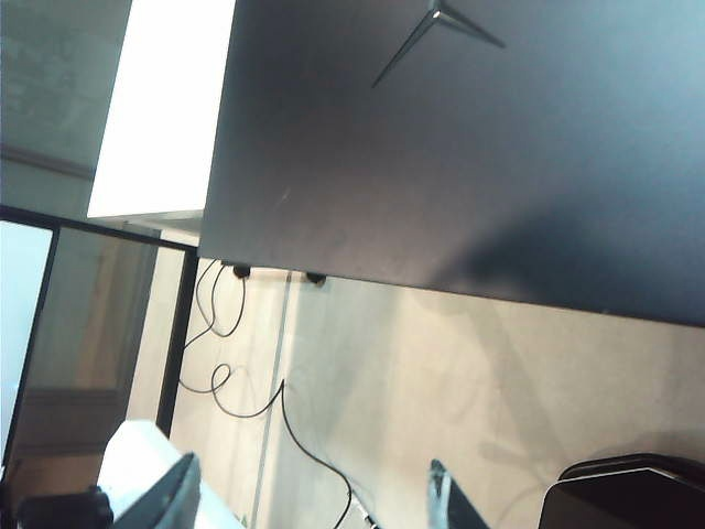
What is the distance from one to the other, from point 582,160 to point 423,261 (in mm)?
57

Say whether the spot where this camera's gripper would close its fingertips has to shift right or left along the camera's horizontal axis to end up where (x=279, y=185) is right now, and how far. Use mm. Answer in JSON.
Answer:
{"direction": "left", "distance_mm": 30}

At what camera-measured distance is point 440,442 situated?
41.18 inches

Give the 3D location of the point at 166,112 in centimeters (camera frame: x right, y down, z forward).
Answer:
(-17.5, -13.7, 45.8)

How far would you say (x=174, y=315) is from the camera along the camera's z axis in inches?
56.61

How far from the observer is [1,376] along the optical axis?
44.09 inches

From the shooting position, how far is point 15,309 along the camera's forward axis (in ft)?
3.775

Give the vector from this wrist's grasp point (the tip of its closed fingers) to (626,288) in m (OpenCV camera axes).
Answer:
(0.070, -0.031, 0.019)

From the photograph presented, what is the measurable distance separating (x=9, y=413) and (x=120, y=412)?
155.7 cm

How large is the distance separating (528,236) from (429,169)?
4.6 cm

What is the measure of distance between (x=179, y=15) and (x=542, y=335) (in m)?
0.767

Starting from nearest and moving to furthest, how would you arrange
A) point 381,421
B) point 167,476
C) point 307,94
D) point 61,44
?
1. point 167,476
2. point 307,94
3. point 381,421
4. point 61,44

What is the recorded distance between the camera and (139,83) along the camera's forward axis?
555 millimetres

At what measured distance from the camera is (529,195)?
0.452 feet

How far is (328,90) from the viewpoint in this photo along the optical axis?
222 mm

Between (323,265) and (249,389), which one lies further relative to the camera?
(249,389)

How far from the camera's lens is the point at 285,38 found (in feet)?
0.851

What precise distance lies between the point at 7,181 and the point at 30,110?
327 mm

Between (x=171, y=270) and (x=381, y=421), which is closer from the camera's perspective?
(x=381, y=421)

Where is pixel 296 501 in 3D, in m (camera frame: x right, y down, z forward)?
(-0.169, 0.651, 1.371)

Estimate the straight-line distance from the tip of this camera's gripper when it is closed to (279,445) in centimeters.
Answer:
148.5

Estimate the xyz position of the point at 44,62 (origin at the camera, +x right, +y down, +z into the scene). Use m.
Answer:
(-1.374, -0.878, 2.193)

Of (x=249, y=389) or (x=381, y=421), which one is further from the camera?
(x=249, y=389)

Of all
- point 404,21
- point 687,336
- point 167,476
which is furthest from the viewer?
point 687,336

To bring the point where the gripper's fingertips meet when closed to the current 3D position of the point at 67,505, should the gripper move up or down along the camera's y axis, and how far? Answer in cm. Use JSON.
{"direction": "down", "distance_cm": 14.8}

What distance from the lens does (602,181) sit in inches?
4.85

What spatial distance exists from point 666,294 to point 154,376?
2425 mm
